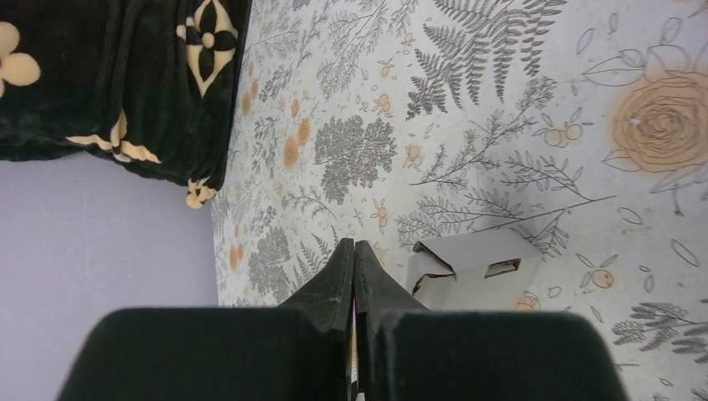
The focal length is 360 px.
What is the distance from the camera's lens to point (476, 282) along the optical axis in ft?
0.561

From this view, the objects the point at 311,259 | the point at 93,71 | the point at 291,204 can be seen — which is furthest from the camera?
the point at 93,71

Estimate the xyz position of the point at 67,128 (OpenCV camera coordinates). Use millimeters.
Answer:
(-451, -119, 554)

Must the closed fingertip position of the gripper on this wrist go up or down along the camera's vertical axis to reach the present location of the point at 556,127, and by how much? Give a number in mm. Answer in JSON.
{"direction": "up", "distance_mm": 60}

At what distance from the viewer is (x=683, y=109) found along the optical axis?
15.3 cm

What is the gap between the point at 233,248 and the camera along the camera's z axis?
2.089ft

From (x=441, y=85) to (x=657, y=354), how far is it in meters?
0.196

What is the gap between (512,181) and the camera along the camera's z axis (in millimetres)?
217

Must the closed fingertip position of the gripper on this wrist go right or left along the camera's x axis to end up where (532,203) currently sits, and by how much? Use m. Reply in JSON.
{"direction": "right", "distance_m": 0.101}

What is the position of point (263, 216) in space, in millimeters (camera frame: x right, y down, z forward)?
(-136, 18, 522)

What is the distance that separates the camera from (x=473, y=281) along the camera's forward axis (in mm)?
169

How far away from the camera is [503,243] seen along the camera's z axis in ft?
0.640

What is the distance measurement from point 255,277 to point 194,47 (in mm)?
364

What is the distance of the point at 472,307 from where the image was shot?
0.603 feet

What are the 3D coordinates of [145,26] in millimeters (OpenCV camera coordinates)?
(-313, -263, 527)

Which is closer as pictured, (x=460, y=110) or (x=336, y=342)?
(x=336, y=342)

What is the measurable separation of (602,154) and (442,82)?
118 millimetres

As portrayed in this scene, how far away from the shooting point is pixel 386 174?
308mm

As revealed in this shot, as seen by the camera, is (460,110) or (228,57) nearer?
(460,110)

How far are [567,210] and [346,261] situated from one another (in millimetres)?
139

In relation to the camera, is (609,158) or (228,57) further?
(228,57)

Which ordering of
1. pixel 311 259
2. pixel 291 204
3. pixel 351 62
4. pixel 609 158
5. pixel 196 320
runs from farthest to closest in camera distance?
pixel 291 204, pixel 311 259, pixel 351 62, pixel 609 158, pixel 196 320

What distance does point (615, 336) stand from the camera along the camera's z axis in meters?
0.175

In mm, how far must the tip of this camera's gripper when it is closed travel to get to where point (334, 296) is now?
64

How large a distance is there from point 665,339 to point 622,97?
113mm

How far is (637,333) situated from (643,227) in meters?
0.050

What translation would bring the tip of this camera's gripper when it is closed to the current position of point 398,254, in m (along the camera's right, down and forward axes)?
(0.035, 0.023, 0.148)
